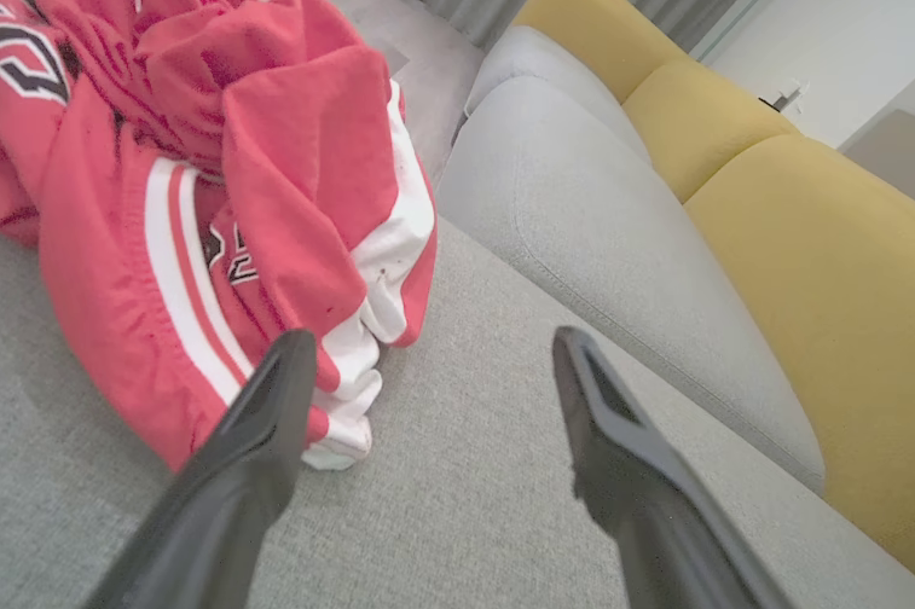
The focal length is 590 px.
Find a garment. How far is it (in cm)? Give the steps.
Location: (178, 169)
Opposite edges: (52, 303), (383, 58)
Size in pixels = √((383 − 52)² + (303 − 58)²) = 412 px
True size ≈ 14.1 cm
Distance from the camera = focal length × true size ÷ size in pixels = 590 × 14.1 ÷ 412 = 20.2 cm
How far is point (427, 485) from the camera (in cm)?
23.4
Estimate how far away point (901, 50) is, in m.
1.773
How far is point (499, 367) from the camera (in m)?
0.325
